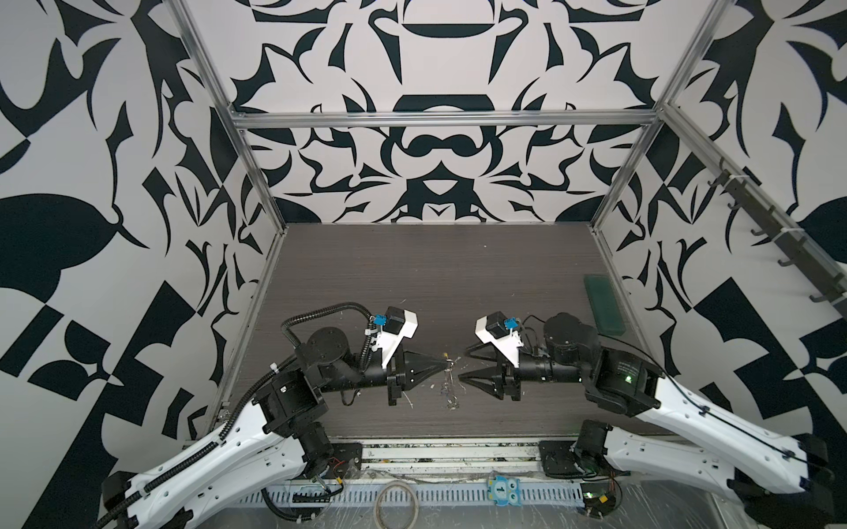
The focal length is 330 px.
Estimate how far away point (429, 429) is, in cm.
80.3
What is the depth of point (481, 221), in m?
1.274
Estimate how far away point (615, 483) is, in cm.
71.8
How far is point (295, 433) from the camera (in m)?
0.654
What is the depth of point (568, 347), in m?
0.468
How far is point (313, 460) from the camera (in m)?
0.640
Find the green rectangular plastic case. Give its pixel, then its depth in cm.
(608, 316), 97.6 cm
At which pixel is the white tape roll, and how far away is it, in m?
(395, 482), 0.724 m
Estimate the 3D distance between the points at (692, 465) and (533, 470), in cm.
31.6
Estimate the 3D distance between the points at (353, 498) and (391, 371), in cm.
41.8
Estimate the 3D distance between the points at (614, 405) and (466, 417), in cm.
43.7
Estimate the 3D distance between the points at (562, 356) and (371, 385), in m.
0.292
